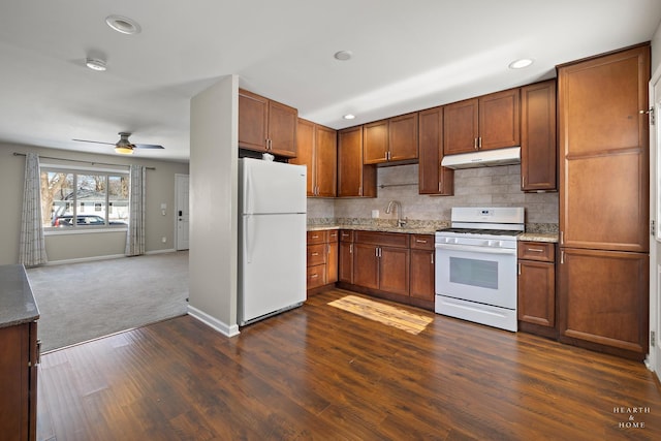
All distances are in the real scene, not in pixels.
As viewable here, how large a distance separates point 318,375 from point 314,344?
49cm

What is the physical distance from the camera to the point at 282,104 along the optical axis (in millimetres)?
3502

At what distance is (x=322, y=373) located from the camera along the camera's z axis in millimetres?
2170

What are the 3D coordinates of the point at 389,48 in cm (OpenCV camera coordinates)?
(46, -133, 233)

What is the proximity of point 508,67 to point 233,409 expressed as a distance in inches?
132

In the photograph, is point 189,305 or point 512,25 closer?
point 512,25

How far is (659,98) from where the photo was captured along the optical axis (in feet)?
6.72

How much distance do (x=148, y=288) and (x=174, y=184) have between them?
168 inches

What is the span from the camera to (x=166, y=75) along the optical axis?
2.79 metres

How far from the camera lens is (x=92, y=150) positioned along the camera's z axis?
6277mm

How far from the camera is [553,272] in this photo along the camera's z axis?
268 centimetres

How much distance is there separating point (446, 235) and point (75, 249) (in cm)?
744

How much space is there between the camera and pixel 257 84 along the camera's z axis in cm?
298

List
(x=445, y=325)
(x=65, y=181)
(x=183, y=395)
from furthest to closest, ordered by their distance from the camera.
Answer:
1. (x=65, y=181)
2. (x=445, y=325)
3. (x=183, y=395)

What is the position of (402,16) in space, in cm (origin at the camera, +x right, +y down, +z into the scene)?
(46, -132, 195)

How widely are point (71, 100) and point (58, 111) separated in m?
0.58

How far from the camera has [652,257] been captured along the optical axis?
7.18 ft

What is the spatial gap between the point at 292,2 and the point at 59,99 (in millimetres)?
3228

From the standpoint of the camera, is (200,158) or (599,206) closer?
(599,206)

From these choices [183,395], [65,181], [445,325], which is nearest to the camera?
[183,395]

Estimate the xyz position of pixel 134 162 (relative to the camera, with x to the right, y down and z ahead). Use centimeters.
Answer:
(-466, -138, 719)

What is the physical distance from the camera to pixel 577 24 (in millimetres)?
2021

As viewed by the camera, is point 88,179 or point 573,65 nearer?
point 573,65
